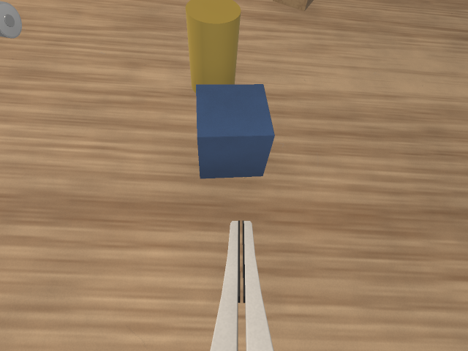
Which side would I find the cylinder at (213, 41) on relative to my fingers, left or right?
Left.
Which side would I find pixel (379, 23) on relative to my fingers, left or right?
Right.
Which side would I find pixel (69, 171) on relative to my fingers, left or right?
Left.
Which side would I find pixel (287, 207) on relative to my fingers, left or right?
Right.
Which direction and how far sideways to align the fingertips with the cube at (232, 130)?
Left by 0.2 inches.
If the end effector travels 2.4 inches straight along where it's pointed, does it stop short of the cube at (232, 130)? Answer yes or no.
Yes.
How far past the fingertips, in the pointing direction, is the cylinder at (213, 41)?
6.0 inches.
